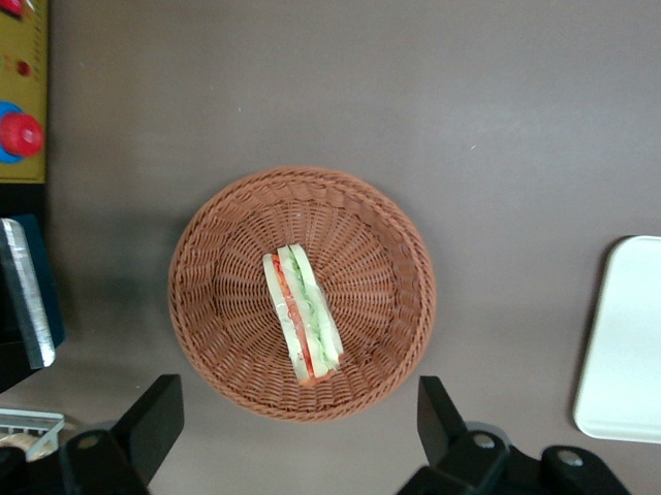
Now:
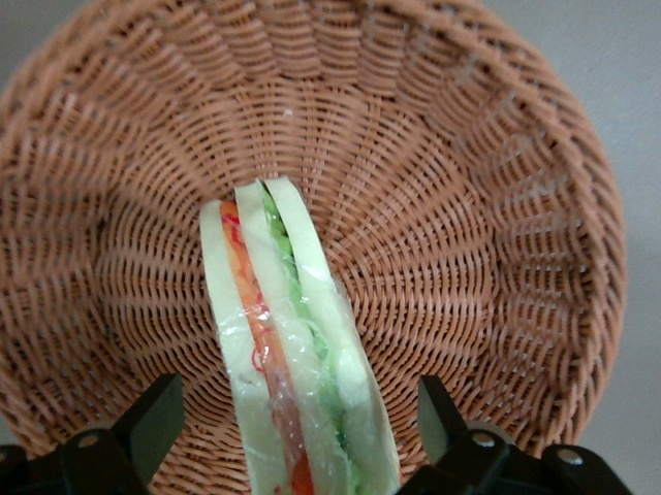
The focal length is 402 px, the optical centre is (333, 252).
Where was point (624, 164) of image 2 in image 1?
[451, 230]
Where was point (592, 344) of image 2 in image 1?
[423, 310]
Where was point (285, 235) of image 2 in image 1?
[298, 268]
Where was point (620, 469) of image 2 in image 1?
[467, 378]
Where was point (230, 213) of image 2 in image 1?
[276, 259]
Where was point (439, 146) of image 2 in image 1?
[364, 227]
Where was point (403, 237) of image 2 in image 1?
[349, 266]
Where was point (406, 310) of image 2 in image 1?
[352, 299]
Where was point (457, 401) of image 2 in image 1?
[381, 341]
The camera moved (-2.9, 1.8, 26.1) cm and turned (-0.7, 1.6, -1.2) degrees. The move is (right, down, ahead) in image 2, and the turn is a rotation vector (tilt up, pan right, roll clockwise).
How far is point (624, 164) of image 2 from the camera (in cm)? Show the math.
Match in image 1: (451, 230)
Lens distortion: small
Corrected for the turn = (451, 230) rotated by (0.7, -1.6, 1.2) degrees = (439, 228)
Shift in x = 439 - 624 = -185 px
Pixels from centre = 439 - 333 = 106 px
Depth = (focal length * move right - pixels from centre * move ahead) / shift = (402 * (-2.9) - 106 * 26.1) / (-185) = (-1165.8 - 2766.6) / (-185) = -3932.4 / (-185) = 21.3 cm
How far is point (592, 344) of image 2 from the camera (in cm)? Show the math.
Match in image 1: (423, 310)
Lens distortion: small
Corrected for the turn = (423, 310) rotated by (0.7, -1.6, 1.2) degrees = (410, 306)
Shift in x = 410 - 592 = -182 px
Pixels from centre = 410 - 333 = 77 px
Depth = (focal length * move right - pixels from centre * move ahead) / shift = (402 * (-2.9) - 77 * 26.1) / (-182) = (-1165.8 - 2009.7) / (-182) = -3175.5 / (-182) = 17.4 cm
